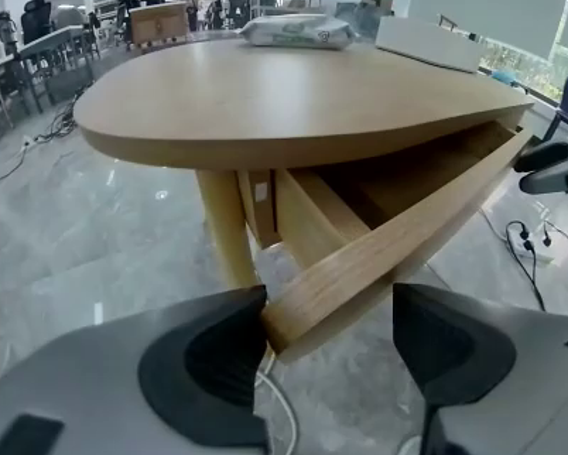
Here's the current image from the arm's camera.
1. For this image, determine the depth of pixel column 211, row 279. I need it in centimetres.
53.9 centimetres from the camera.
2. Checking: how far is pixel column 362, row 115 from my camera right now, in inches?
About 3.7 inches from the camera.
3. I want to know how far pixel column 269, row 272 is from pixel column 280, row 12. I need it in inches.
Around 159.0 inches, point to point.
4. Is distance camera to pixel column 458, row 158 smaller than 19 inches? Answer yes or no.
Yes
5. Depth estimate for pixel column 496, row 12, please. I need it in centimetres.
Pixel column 496, row 12 sits about 67.6 centimetres away.
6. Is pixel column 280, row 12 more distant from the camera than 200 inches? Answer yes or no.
No
